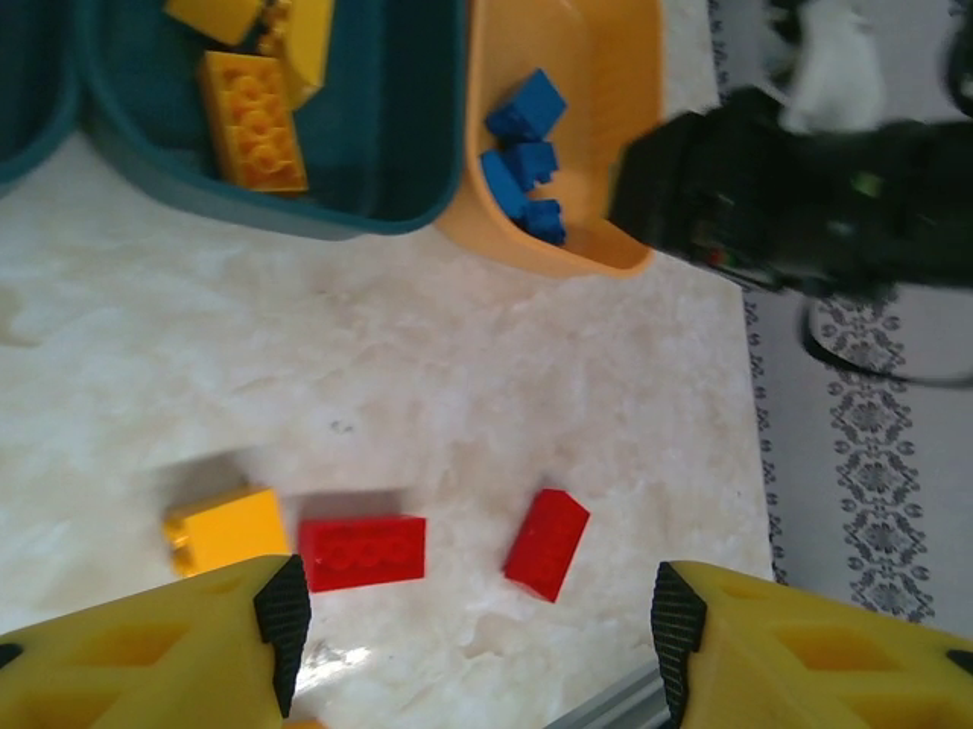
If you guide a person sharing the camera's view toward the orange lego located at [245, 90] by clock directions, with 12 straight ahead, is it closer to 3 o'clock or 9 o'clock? 9 o'clock
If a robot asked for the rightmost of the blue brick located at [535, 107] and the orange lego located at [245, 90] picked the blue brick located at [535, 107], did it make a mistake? no
